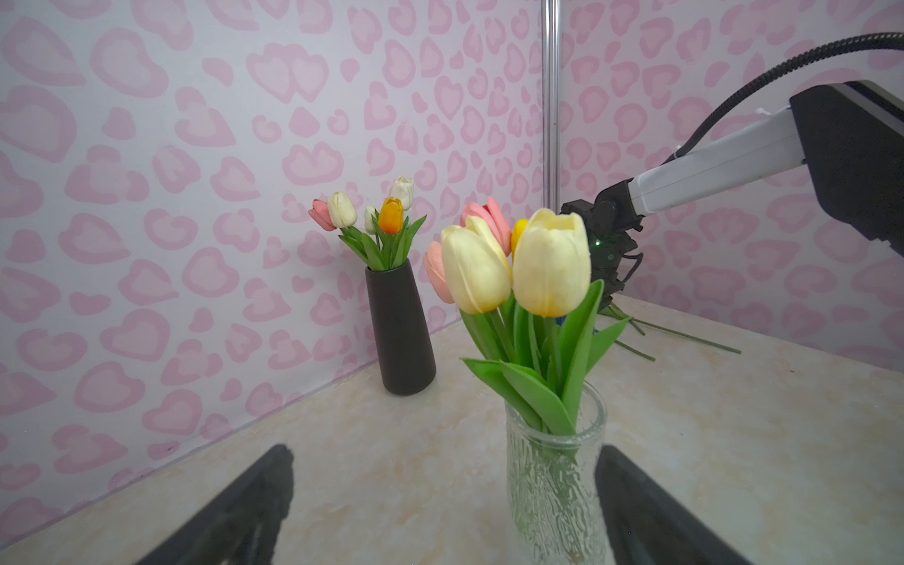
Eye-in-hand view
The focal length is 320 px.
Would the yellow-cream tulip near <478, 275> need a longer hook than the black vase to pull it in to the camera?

No.

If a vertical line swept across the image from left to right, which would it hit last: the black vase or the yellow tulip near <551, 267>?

The yellow tulip.

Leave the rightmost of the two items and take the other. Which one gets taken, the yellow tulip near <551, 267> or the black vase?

The black vase.

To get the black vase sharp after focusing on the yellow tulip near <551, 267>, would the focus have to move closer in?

No.

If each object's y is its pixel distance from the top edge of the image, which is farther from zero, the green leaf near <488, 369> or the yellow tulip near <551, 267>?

The green leaf.

